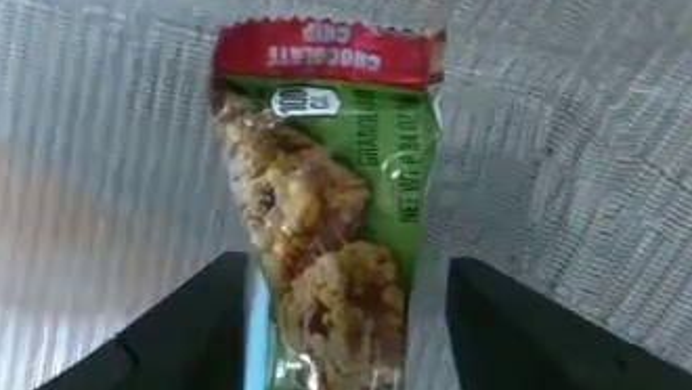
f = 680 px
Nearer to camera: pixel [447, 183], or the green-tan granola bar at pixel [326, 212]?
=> the green-tan granola bar at pixel [326, 212]
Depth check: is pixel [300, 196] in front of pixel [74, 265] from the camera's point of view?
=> yes
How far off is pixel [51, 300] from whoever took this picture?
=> 12.5 cm
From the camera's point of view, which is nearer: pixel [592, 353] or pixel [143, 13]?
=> pixel [592, 353]
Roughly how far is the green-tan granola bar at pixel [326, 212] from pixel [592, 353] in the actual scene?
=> 3.7 cm
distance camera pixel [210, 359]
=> 7.9 cm
